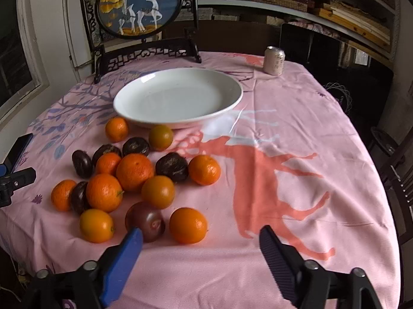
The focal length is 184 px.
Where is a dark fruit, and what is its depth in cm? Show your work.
Location: (145, 220)
Opposite edges: (126, 211), (163, 232)
Span in the image = √((163 − 126)² + (232 − 211)²) = 43 px
True span ≈ 4.1 cm
Distance from the camera = focal length × true span ÷ span in the image = 184 × 4.1 ÷ 43 = 17.5 cm
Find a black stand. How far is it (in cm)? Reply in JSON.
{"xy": [143, 53], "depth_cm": 54.0}
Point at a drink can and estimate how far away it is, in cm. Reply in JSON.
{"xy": [274, 60], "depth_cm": 44.0}
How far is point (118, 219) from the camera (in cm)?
19.2
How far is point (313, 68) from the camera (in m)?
1.749
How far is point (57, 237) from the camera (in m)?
0.163
